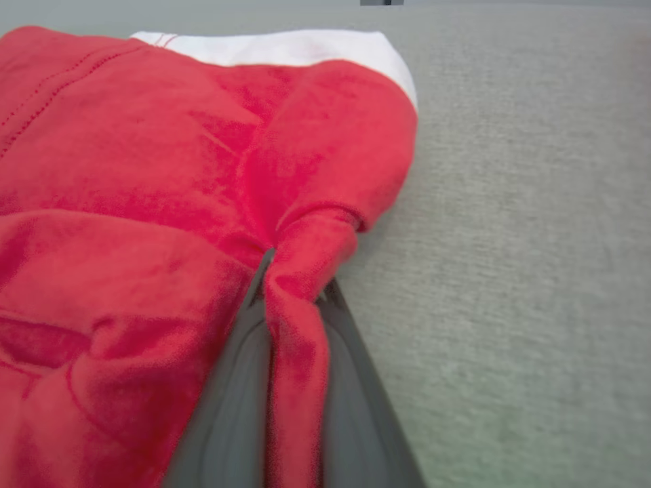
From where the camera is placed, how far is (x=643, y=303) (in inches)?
3.76

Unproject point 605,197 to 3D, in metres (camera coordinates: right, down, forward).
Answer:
(0.094, -0.016, 0.116)

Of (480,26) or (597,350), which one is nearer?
(597,350)

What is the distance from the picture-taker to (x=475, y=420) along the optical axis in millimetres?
83

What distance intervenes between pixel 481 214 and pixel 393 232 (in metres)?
0.030

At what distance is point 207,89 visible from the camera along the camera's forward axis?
0.126 m

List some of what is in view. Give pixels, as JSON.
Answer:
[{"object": "red cloth", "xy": [293, 297]}]

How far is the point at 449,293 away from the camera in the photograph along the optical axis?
10.1cm

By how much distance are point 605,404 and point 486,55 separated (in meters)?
0.169

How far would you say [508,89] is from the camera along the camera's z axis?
0.156m

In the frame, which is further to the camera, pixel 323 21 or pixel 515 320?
pixel 323 21

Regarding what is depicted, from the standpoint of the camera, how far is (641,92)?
0.150 metres

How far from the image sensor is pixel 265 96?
0.125 m

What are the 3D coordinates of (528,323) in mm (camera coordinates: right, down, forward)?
(55, 22, 94)

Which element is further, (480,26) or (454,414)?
(480,26)

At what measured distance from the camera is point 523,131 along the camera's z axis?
13.8 centimetres

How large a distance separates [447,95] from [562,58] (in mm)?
71

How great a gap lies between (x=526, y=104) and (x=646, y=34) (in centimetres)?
11.5
